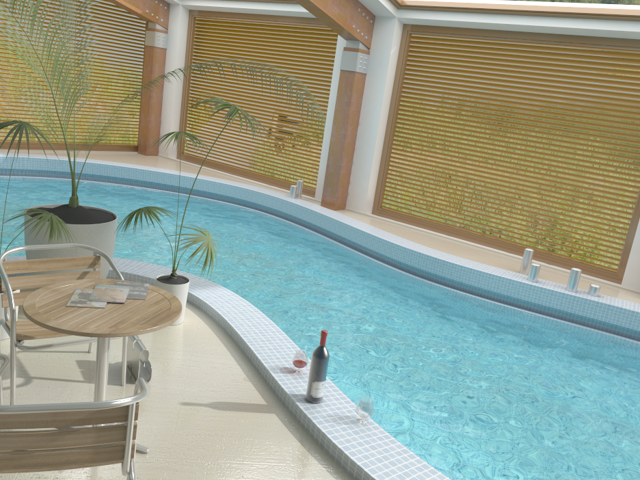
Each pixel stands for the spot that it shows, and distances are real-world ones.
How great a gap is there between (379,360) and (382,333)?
62 centimetres

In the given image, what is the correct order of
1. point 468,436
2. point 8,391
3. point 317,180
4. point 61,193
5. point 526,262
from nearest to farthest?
1. point 8,391
2. point 468,436
3. point 526,262
4. point 61,193
5. point 317,180

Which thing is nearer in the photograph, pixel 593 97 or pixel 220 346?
pixel 220 346

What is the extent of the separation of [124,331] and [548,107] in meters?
7.35

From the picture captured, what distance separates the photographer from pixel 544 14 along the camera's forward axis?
7.76 metres

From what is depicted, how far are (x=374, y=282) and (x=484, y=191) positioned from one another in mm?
2864

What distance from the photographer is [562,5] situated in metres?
7.67

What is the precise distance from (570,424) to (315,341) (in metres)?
2.11

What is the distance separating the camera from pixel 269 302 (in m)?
6.02

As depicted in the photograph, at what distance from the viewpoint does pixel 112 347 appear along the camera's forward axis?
4026mm

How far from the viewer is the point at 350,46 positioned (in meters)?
9.37

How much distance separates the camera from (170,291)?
4.42 m

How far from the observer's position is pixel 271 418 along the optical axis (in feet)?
11.3

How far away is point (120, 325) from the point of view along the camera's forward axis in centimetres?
265

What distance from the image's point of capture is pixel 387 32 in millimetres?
9265

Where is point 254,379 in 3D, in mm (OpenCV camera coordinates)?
(-421, 889, 3873)

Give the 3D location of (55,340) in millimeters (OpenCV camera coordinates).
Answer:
(-1737, 662, 4004)

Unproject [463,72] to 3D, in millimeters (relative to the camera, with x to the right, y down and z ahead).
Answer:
(2150, -2518, 9087)

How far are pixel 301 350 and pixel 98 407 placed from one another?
1.99m

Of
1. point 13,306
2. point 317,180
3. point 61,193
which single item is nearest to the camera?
point 13,306

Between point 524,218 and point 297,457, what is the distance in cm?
1445

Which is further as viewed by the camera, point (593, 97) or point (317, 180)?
point (317, 180)

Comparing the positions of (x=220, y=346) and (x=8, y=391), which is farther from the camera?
(x=220, y=346)
